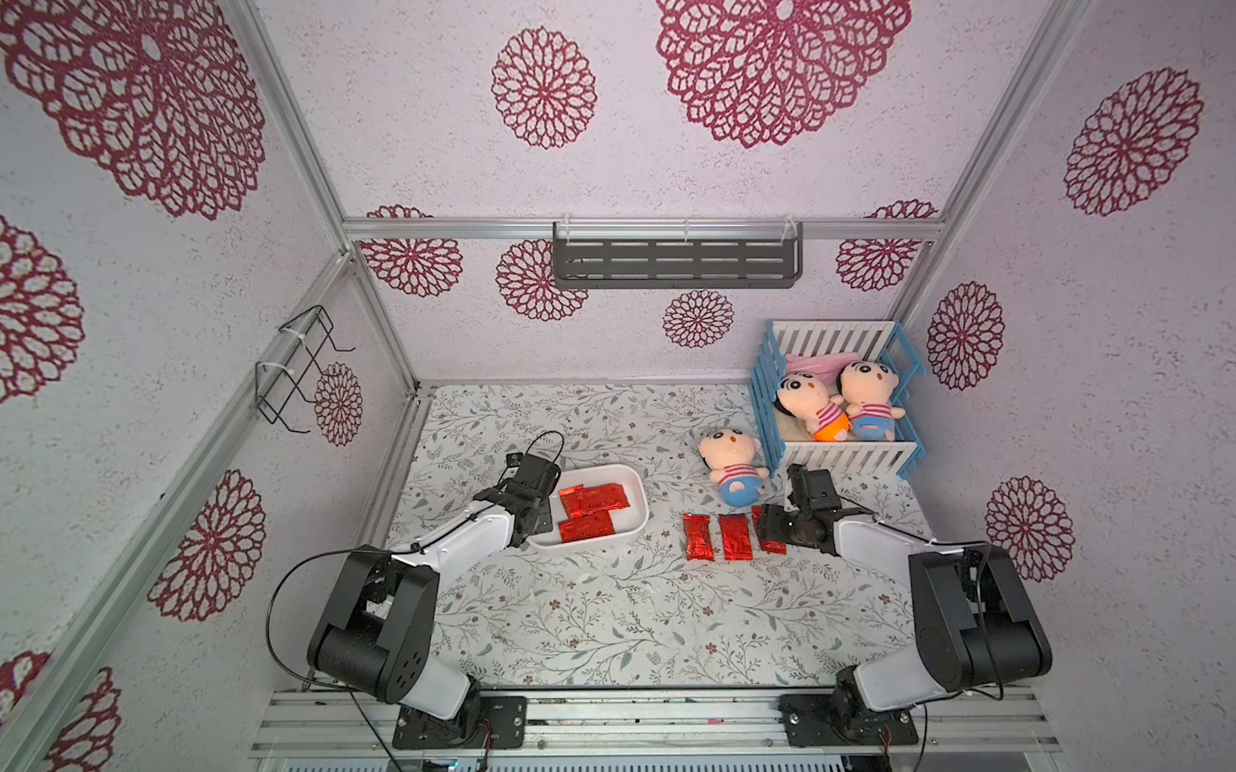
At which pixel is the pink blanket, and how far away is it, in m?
(826, 368), 1.117 m
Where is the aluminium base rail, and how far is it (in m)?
(302, 723), 0.765 m
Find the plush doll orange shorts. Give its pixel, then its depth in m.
(806, 397), 1.030 m
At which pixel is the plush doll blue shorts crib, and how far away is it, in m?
(867, 387), 1.020 m
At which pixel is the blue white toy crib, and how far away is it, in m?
(831, 397), 1.054 m
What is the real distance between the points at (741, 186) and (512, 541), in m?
0.768
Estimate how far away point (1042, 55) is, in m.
0.732
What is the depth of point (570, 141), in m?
0.846
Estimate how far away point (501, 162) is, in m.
0.873
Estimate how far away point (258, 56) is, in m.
0.727
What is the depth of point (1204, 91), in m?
0.559
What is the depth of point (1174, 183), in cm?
58.9
